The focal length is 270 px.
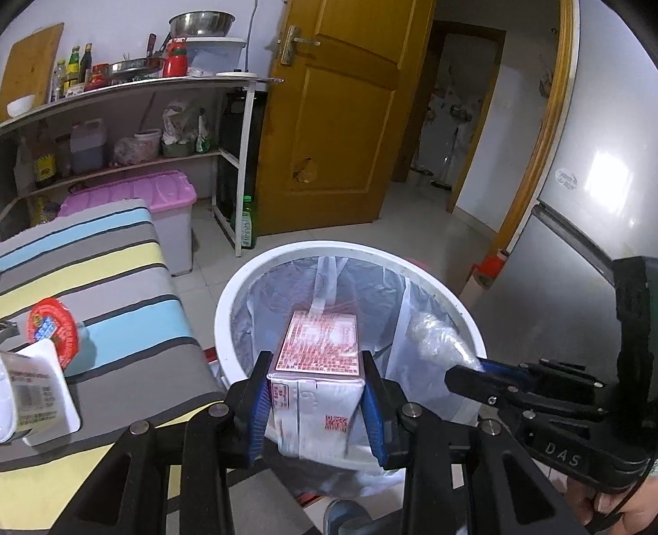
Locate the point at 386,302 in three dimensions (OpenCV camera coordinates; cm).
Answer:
(7.2, 4.2, 33.0)

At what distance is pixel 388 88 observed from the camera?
1133mm

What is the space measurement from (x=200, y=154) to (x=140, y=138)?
0.278 metres

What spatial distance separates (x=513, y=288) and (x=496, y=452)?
0.681 meters

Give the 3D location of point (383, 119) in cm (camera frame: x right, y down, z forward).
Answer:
(29.1, -77.4, 124.5)

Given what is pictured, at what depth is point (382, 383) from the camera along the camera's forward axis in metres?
0.091

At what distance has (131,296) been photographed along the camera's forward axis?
0.189 metres

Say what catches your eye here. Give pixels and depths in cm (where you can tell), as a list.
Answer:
- red round lid [54,327]
- drink carton [318,376]: 9.3 cm
- striped table [113,287]: 18.9 cm
- white tub [21,398]

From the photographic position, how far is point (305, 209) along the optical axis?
132.7 centimetres

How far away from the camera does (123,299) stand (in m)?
0.183

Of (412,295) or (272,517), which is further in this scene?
(412,295)

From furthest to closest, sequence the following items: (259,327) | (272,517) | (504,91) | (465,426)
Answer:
1. (504,91)
2. (259,327)
3. (272,517)
4. (465,426)

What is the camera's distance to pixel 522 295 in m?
0.559

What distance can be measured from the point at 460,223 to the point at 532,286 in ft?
6.114

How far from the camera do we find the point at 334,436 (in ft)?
0.361

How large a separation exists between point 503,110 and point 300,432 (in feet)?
8.246

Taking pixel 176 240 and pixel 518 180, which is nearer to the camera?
pixel 176 240

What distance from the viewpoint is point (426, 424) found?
68 millimetres
